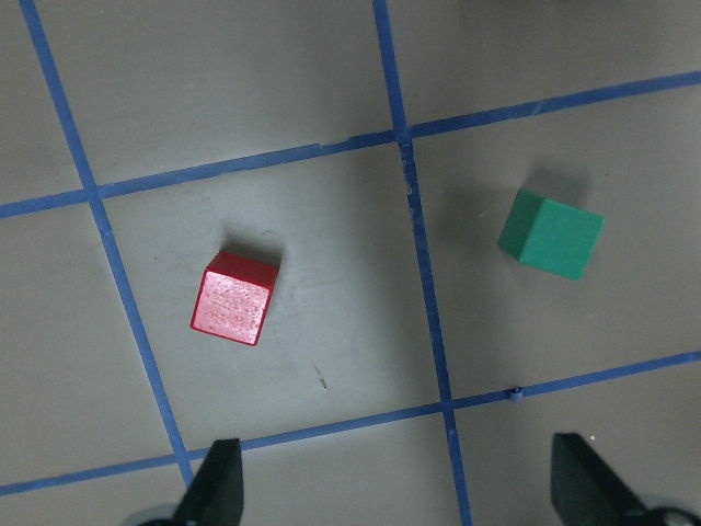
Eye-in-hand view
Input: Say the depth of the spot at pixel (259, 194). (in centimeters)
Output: 38.9 cm.
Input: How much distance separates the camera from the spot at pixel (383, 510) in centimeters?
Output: 47.9 cm.
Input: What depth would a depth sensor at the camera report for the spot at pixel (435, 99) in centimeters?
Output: 37.5 cm.
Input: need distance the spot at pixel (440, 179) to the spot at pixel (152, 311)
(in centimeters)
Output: 25.3 cm.
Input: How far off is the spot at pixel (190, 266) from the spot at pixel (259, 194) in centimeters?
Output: 8.1 cm.
